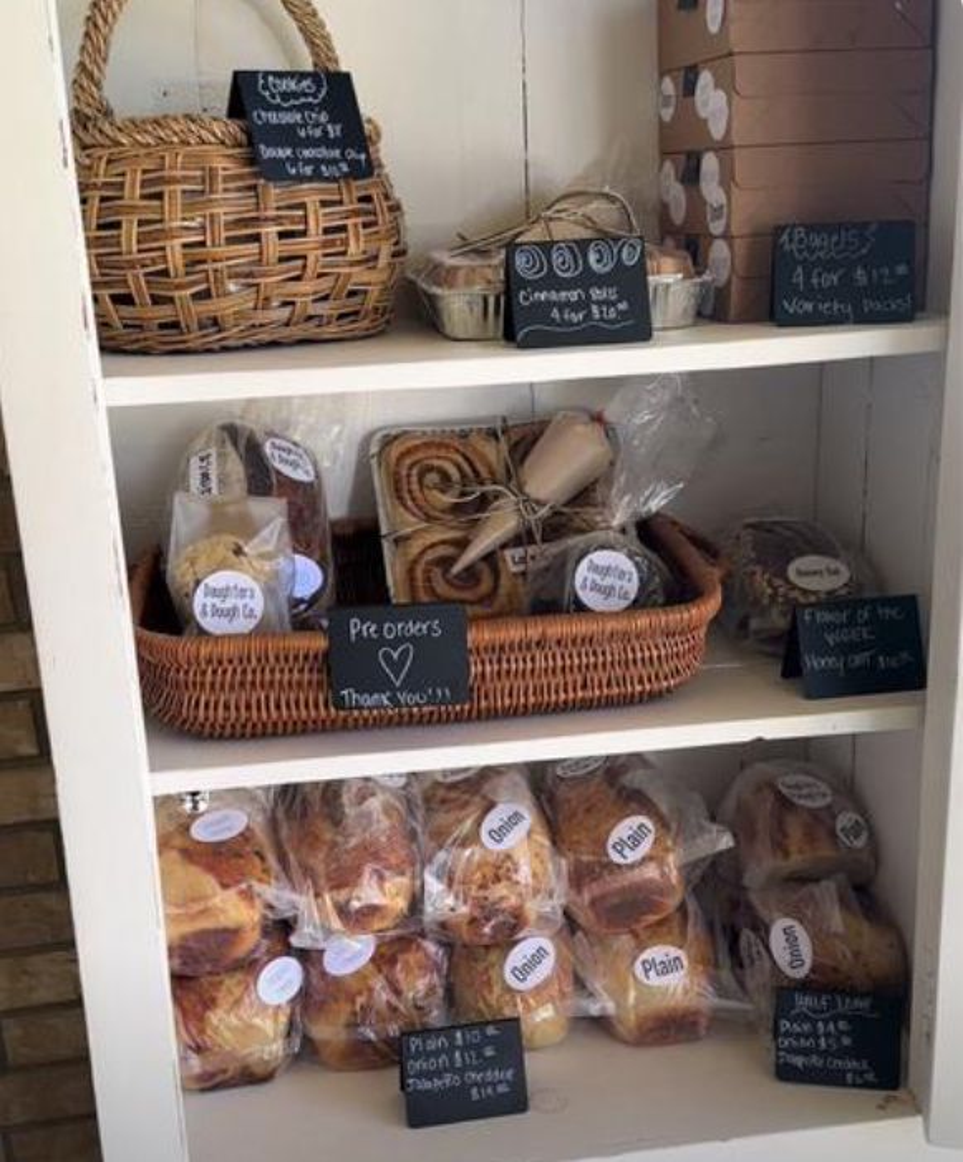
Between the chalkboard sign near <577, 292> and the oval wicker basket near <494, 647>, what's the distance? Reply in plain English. The real-world distance between the chalkboard sign near <577, 292> and the oval wicker basket near <494, 647> is approximately 0.27 m.
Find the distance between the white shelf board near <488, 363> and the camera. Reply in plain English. Looking through the camera, the white shelf board near <488, 363> is about 1.44 m away.
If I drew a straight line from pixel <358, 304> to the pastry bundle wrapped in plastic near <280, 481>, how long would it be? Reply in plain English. Pixel <358, 304> and the pastry bundle wrapped in plastic near <280, 481> are 0.17 m apart.
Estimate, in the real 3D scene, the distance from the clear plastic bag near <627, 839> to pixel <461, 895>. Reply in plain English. A string stretched from the clear plastic bag near <627, 839> to pixel <461, 895> would measure 0.15 m.
